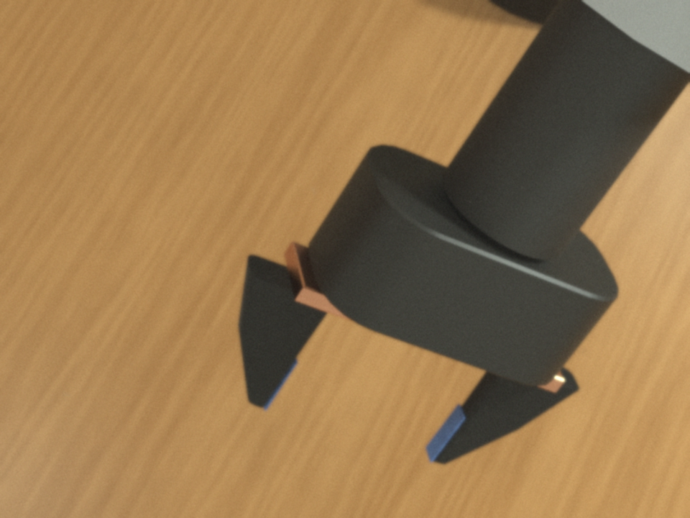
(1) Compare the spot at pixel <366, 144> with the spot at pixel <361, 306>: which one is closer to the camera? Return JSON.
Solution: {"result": "spot at pixel <361, 306>"}
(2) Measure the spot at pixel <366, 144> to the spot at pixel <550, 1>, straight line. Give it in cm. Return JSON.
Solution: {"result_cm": 11.1}
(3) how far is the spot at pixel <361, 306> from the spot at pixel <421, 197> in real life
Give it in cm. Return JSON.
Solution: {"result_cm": 3.6}
